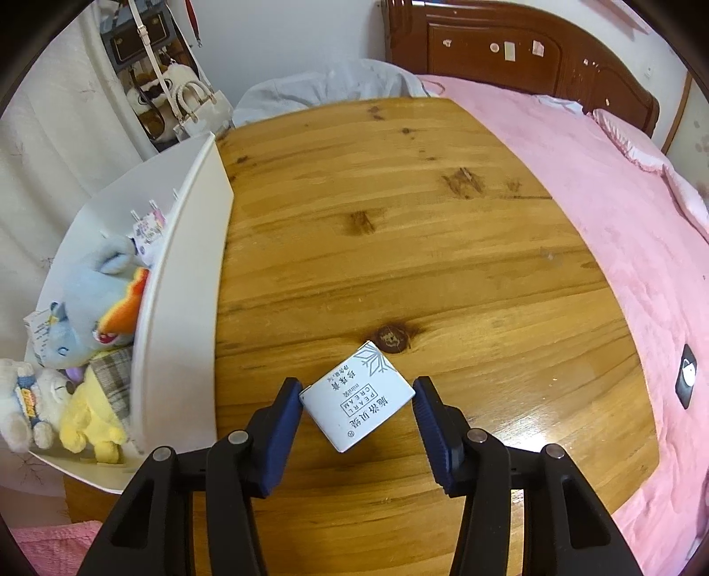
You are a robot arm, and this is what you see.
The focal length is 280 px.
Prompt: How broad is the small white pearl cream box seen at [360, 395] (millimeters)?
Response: The small white pearl cream box seen at [360, 395]: about 40 millimeters.

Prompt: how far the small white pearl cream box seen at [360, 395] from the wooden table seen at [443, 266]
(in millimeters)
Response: 139 millimeters

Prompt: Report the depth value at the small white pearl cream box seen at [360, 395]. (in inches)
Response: I'd estimate 4.3 inches.

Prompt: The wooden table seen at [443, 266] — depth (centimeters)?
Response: Close to 21.0 centimeters.

